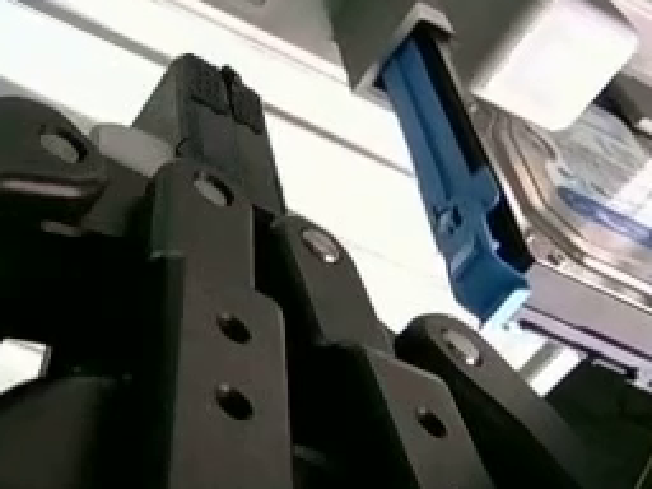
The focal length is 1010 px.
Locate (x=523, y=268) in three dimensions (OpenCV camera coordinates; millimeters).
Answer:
(45, 5, 250)

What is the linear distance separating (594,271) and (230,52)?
171 millimetres

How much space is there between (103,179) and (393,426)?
0.04 metres

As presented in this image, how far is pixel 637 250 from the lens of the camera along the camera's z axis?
0.28 m

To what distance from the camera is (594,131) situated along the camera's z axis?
1.120 feet

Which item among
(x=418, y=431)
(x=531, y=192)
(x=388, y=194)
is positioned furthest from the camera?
(x=388, y=194)

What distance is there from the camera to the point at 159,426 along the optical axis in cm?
7.9

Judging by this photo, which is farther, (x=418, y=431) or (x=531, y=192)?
(x=531, y=192)

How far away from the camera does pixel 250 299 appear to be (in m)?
0.10

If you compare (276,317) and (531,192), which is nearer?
(276,317)

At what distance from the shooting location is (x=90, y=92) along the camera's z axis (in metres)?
0.38

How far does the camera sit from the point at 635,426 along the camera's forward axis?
5.839 feet

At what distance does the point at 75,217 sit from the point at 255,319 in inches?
0.96

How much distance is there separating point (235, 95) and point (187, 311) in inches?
2.79

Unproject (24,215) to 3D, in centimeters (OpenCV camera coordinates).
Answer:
(-3.2, -0.3, 10.4)

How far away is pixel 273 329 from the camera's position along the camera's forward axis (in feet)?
0.33

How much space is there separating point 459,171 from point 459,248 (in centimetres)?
2.7

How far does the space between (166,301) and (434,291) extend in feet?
1.23

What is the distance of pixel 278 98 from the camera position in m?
0.39

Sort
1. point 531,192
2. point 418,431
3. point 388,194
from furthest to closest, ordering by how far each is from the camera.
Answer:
point 388,194 > point 531,192 > point 418,431

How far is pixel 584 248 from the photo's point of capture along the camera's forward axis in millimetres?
266

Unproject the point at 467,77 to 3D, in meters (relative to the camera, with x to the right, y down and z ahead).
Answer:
(0.031, -0.037, 0.232)
